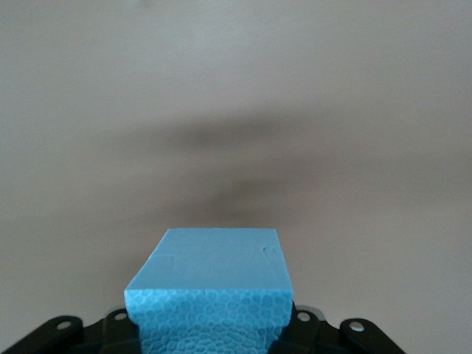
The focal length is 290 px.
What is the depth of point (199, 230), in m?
0.16
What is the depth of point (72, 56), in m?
0.25
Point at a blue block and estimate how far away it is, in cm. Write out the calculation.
Position in the image: (212, 291)
Endpoints: (125, 291), (292, 291)
Size in the image = 292 - 125 = 167 px
Physical size ≈ 6.1 cm
Depth = focal length * physical size / size in the image = 290 * 6.1 / 167 = 10.6 cm
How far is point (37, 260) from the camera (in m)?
0.33
